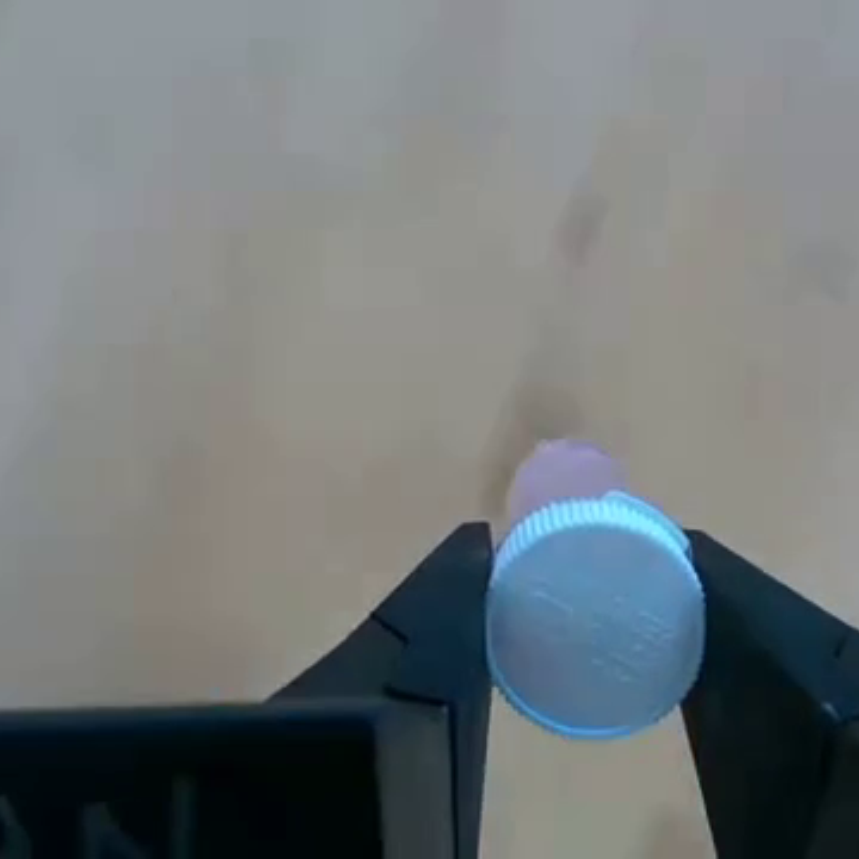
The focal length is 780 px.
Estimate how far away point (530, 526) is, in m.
0.09
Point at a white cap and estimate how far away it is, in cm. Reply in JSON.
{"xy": [597, 607], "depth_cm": 8.4}
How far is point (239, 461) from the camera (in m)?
0.24
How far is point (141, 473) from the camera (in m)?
0.24
